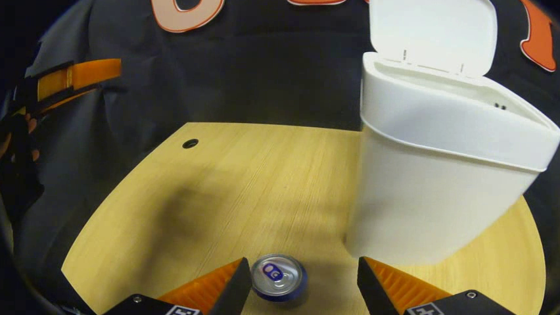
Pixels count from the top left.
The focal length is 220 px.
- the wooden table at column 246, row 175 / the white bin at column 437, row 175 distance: 15.0 inches.
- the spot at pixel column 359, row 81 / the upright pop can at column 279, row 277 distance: 17.1 inches.
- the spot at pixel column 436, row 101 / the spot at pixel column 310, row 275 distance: 11.0 inches.
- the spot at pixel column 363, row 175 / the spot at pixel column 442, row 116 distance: 3.8 inches.
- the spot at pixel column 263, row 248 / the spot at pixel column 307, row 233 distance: 2.9 inches.
